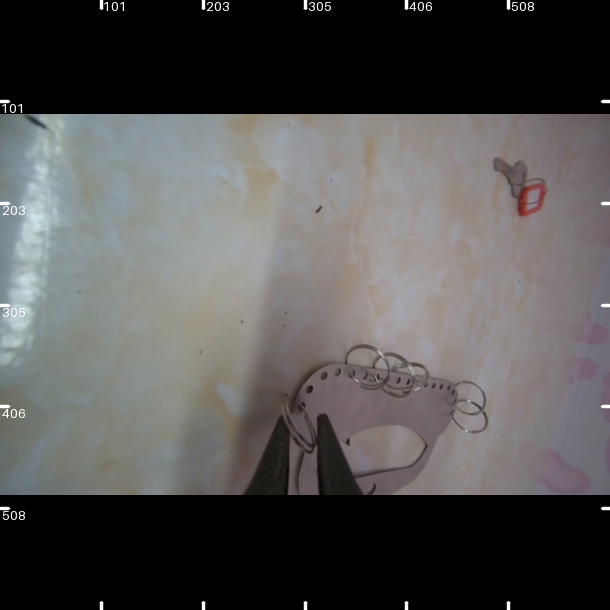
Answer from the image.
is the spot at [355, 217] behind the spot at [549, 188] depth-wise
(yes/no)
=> no
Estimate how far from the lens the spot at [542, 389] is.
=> 28.4 cm
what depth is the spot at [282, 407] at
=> 9.9 cm
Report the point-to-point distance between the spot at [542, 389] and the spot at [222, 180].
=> 43.2 cm
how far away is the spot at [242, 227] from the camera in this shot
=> 8.2 cm
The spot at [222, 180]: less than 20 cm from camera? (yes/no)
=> yes
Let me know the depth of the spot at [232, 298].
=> 8.5 cm
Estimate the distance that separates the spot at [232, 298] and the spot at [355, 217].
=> 6.9 cm
